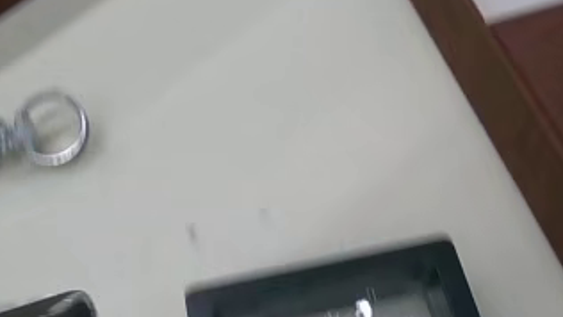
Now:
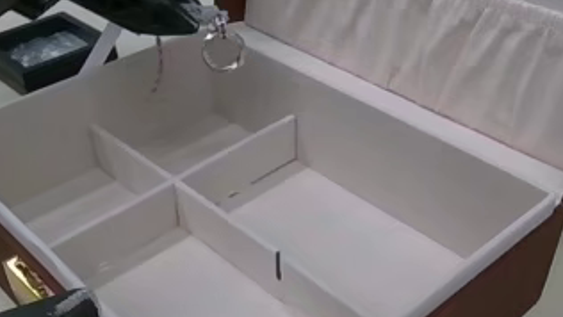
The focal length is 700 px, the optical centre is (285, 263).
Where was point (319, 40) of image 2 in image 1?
out of view
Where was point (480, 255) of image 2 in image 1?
out of view
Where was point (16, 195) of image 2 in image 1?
out of view
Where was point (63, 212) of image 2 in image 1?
out of view
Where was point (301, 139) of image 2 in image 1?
out of view
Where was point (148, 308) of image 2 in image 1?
out of view
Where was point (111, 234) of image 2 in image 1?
out of view
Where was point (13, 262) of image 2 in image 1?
out of view
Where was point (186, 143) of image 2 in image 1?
out of view
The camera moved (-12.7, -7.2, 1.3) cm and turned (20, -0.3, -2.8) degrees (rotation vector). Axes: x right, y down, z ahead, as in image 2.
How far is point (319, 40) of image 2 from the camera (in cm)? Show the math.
Match in image 1: out of view, so can't triangulate
Estimated depth ~ 35.9 cm
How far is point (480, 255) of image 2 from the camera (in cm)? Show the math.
Match in image 1: out of view, so can't triangulate
Estimated depth ~ 24.1 cm
